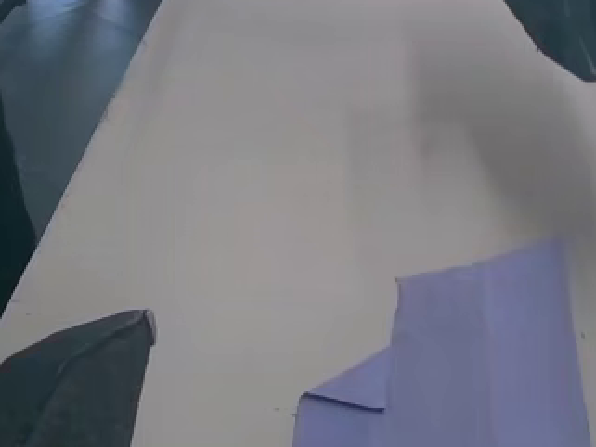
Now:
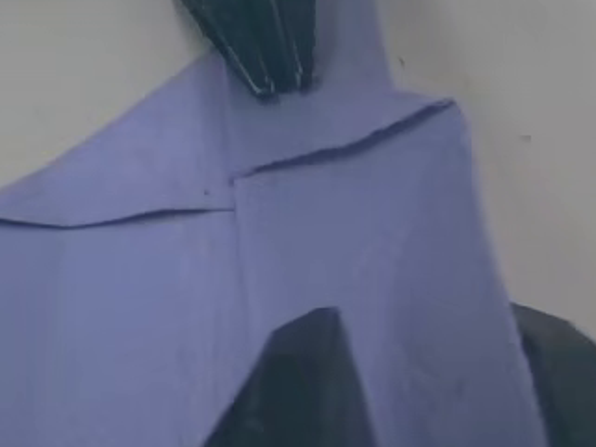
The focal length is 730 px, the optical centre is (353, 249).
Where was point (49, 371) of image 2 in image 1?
out of view
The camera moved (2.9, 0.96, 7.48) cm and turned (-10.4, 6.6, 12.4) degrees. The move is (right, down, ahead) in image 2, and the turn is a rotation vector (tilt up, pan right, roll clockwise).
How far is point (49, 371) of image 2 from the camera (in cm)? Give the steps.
Same point in image 1: out of view, so can't triangulate
Estimated depth ≈ 10.4 cm
